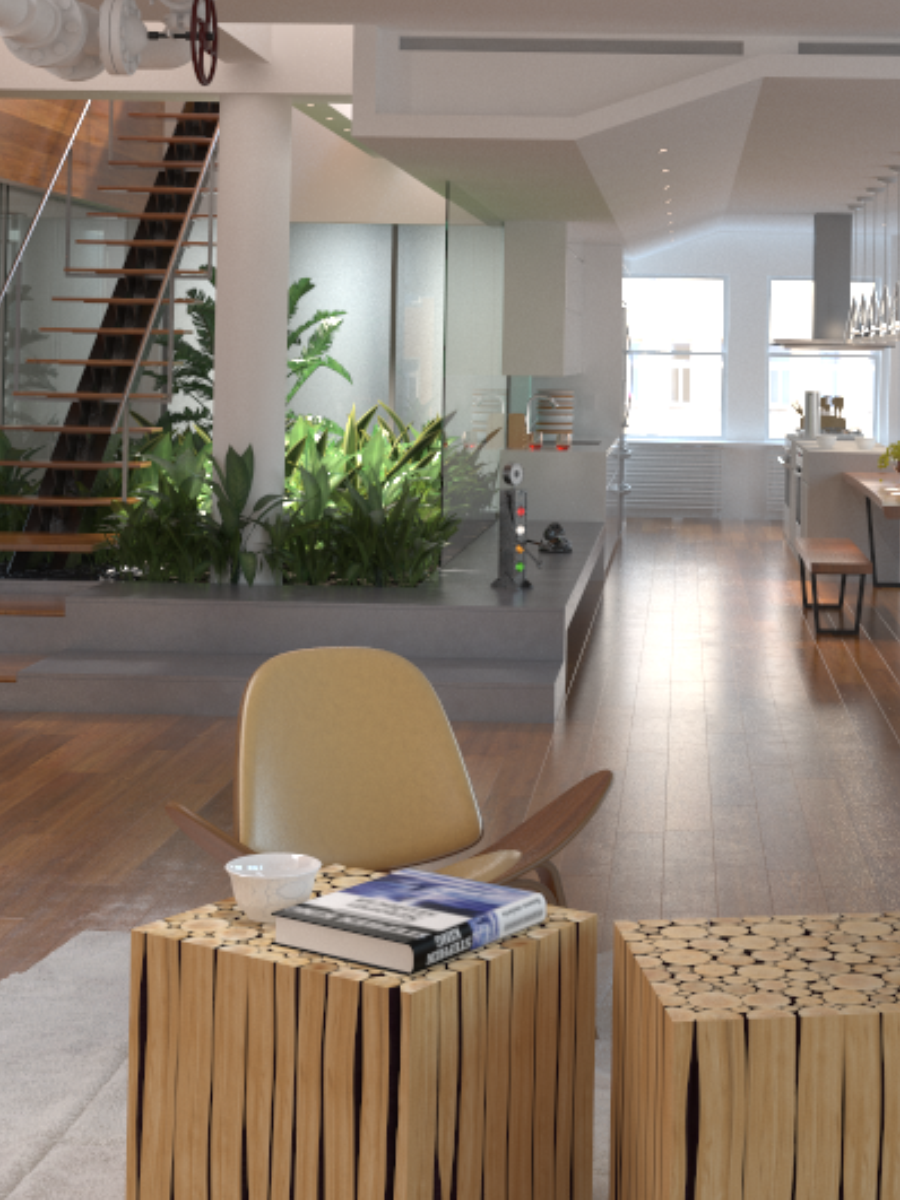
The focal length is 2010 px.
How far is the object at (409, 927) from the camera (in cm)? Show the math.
Opposite edges: (273, 927), (546, 904)
True size ≈ 42.5 cm
Size in pixels = √((546 − 273)² + (927 − 904)²) = 274 px
Depth = focal length × true size ÷ size in pixels = 2010 × 42.5 ÷ 274 = 311.8 cm
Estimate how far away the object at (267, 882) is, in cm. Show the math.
Opposite edges: (225, 870), (320, 870)
True size ≈ 15.1 cm
Size in pixels = 320 − 225 = 95 px
Depth = focal length × true size ÷ size in pixels = 2010 × 15.1 ÷ 95 = 319.5 cm
